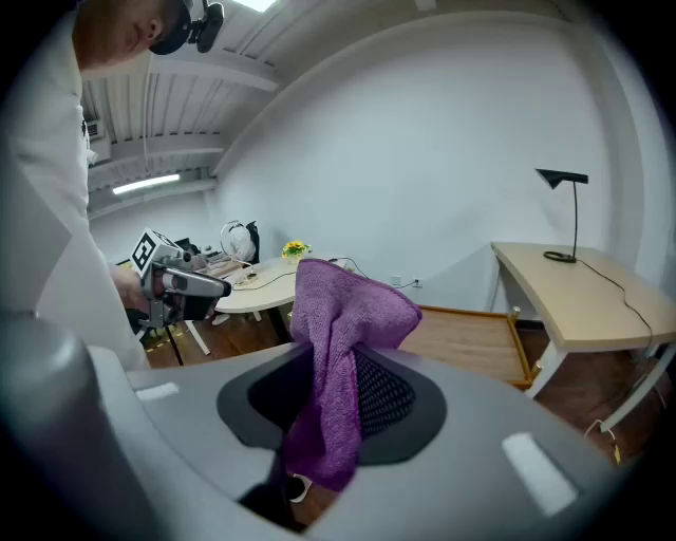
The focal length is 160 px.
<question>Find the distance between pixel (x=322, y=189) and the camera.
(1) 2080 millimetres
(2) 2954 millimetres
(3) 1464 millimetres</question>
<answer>(3) 1464 millimetres</answer>
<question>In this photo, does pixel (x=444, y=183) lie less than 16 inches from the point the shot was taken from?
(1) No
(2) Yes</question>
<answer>(1) No</answer>
